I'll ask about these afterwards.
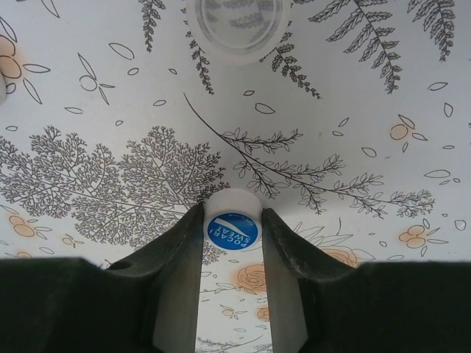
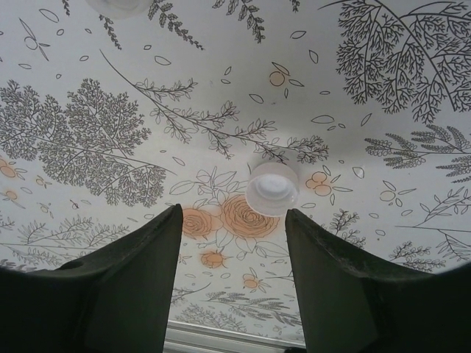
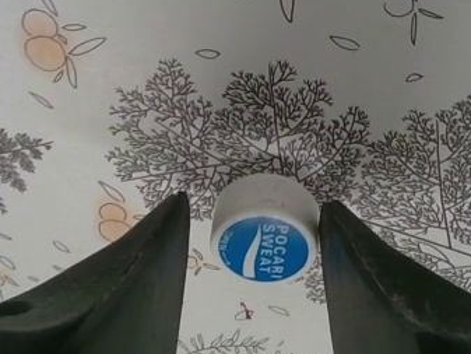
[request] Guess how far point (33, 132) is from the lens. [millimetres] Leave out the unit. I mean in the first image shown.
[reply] 131
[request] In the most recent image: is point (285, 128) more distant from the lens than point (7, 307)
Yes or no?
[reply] yes
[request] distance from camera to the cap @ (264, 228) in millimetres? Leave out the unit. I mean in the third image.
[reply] 141
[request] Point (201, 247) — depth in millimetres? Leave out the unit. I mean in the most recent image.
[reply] 173
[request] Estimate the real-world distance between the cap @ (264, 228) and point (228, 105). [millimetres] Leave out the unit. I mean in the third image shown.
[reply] 33
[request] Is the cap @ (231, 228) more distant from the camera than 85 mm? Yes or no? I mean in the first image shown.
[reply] yes
